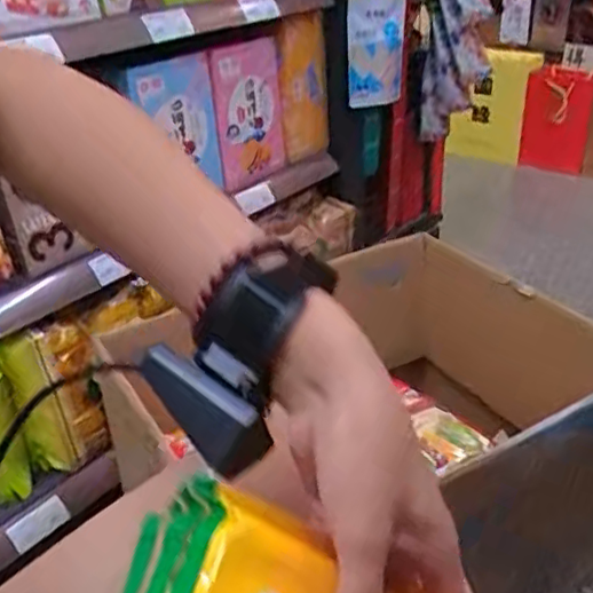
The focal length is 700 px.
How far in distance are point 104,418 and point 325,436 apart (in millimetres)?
760

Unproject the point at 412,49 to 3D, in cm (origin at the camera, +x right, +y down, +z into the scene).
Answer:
(24.9, -52.9, 149.8)

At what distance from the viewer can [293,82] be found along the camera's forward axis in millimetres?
1208

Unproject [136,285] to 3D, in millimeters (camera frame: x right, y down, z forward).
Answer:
(-226, -15, 1003)

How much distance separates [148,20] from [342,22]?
15.28 inches

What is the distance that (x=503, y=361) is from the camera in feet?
4.249

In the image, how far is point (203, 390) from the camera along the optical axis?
32.4 cm

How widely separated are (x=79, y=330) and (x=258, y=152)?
1.345ft

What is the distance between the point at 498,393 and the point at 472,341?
117 millimetres

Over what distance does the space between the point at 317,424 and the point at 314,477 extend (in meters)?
0.023

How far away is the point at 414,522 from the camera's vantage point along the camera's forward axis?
0.290m

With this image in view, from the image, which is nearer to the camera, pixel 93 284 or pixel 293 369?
pixel 293 369

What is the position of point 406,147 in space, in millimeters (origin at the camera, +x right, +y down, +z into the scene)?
(250, -337, 1581)

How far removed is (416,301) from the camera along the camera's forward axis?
1.338 metres

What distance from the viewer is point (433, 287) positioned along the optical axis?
4.285 feet

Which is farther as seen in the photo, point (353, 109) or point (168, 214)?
point (353, 109)

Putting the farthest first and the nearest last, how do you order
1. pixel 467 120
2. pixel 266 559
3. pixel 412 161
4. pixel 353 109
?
1. pixel 467 120
2. pixel 412 161
3. pixel 353 109
4. pixel 266 559

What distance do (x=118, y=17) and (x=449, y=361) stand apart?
0.863m

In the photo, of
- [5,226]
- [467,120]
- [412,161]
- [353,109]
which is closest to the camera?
[5,226]

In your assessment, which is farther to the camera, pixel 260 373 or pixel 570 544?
pixel 570 544

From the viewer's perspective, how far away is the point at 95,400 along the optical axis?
38.52 inches

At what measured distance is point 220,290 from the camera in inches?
12.38

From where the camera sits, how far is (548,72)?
5.792ft
